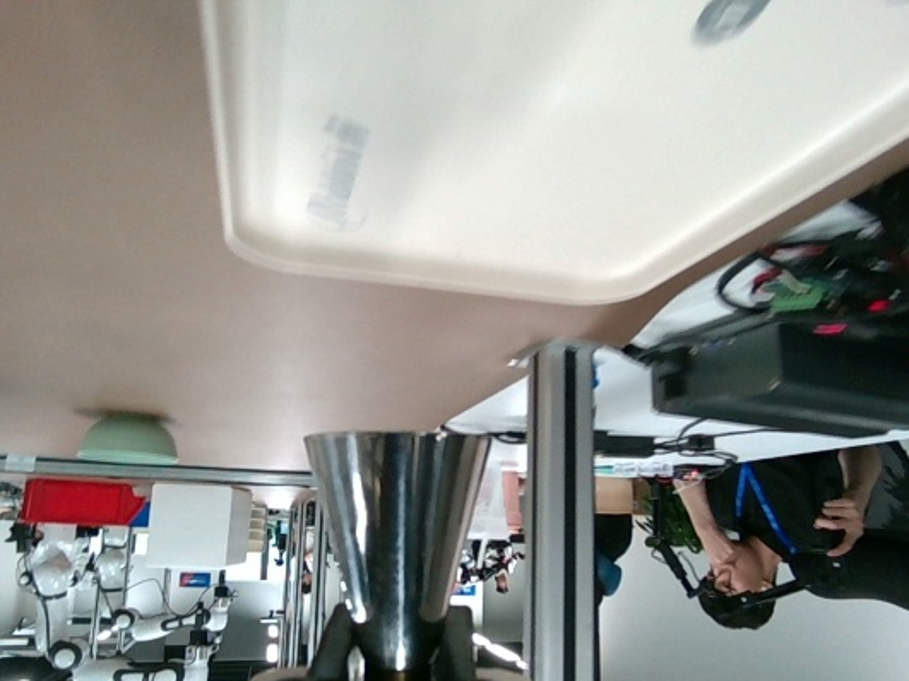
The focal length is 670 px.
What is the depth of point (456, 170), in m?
0.268
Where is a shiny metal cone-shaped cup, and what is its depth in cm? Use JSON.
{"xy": [396, 491], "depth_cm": 12.9}
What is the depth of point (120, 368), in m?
0.640
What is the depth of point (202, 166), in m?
0.276
